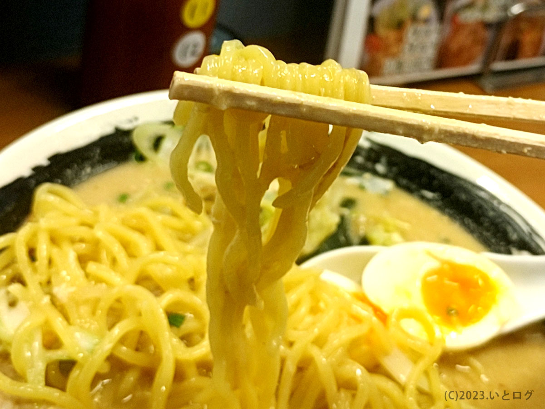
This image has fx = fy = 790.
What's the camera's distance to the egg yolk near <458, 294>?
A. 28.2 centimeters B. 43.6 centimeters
A.
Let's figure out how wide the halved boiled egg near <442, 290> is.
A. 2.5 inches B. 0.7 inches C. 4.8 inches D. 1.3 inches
D.
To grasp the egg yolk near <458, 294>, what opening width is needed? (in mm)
27 millimeters
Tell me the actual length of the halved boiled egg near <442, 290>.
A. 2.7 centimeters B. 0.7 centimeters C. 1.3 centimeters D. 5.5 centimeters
D.
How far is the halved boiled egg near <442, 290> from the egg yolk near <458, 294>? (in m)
0.006 meters
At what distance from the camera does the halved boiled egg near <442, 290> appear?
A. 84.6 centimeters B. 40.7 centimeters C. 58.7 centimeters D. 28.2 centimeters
D.
